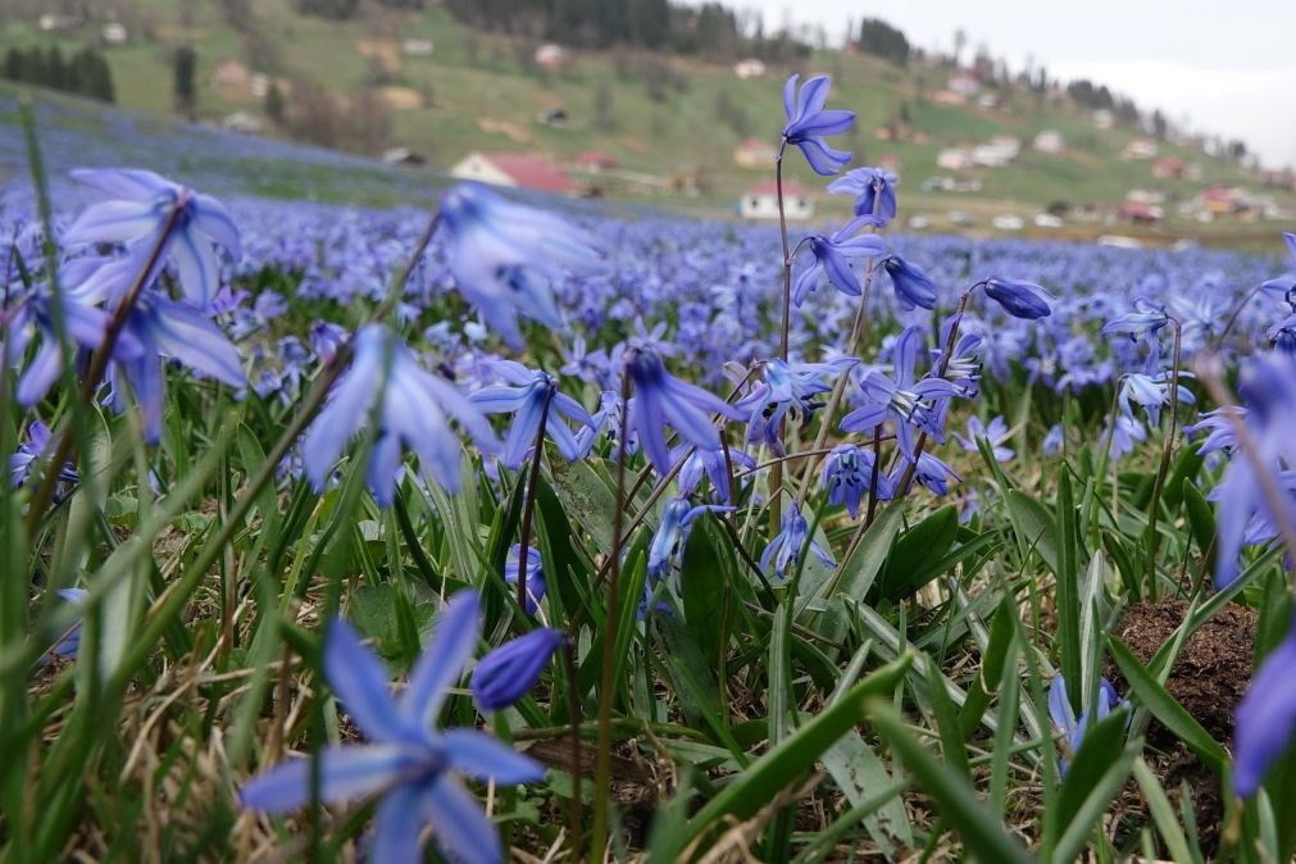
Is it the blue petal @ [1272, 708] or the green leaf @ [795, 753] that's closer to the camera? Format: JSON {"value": "blue petal"}
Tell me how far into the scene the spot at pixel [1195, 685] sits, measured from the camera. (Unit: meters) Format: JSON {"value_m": 0.357}
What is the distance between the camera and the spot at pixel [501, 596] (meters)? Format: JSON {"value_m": 0.347}
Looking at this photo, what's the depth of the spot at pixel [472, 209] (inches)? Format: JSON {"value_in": 8.3}
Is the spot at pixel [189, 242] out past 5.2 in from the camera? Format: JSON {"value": true}
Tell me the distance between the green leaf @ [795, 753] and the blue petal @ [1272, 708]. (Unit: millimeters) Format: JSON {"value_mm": 105}
